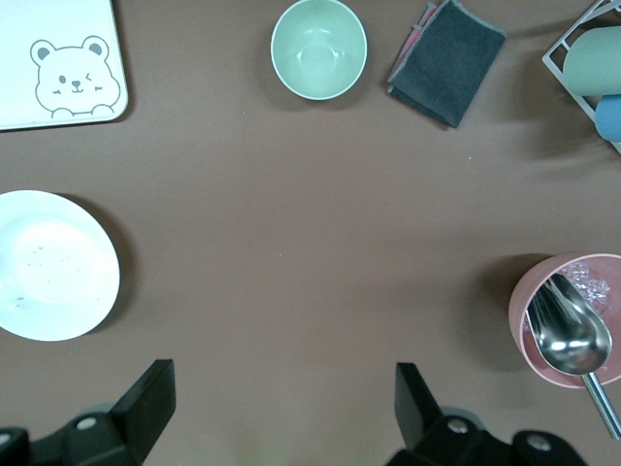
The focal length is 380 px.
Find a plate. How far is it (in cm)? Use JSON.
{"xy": [59, 261], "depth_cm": 56.0}
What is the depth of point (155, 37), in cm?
50.5
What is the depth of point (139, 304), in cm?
58.4
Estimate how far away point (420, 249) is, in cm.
57.6
